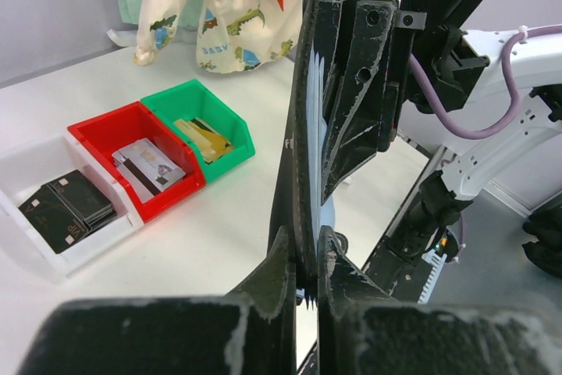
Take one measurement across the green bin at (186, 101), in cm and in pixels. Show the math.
Physical size: about 18.1 cm
Opposite edges: (173, 87), (236, 165)
Apparent size = sqrt((236 - 173)^2 + (165 - 87)^2) = 100 px
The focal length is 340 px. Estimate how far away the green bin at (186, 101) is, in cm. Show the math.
Distance = focal length * physical size / apparent size = 340 * 18.1 / 100 = 61.5 cm
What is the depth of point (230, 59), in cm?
72.3
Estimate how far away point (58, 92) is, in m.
0.62
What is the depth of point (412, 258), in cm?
65.0
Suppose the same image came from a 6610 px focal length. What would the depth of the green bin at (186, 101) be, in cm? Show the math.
Distance = focal length * physical size / apparent size = 6610 * 18.1 / 100 = 1196.4 cm
